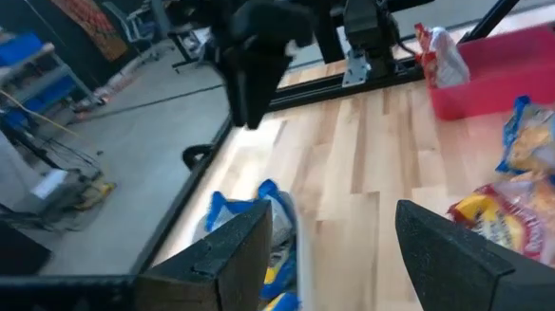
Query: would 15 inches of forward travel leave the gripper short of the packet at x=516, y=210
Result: no
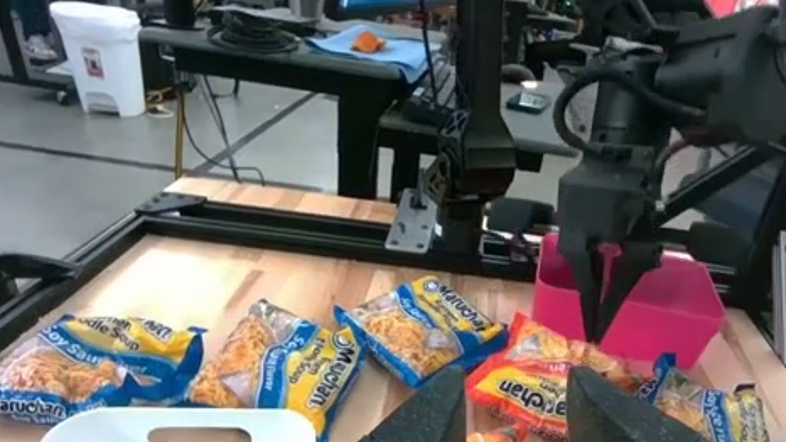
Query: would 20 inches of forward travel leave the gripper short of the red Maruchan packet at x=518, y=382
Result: no
